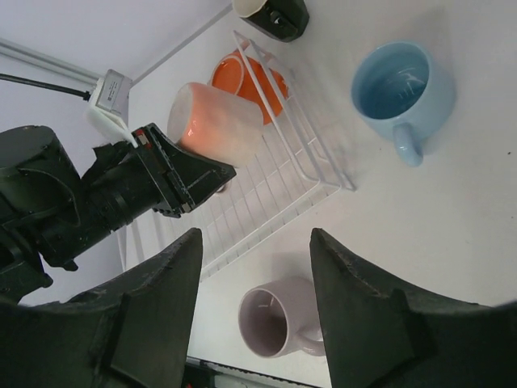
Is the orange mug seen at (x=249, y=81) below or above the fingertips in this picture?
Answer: The orange mug seen at (x=249, y=81) appears above the fingertips in the picture.
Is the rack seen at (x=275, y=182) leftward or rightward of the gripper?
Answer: For the rack seen at (x=275, y=182), it's right.
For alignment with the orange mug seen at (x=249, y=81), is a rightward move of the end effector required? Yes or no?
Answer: No
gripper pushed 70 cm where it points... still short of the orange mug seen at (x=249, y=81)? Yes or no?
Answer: No
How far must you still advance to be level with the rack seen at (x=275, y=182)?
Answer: Approximately 27.2 cm.
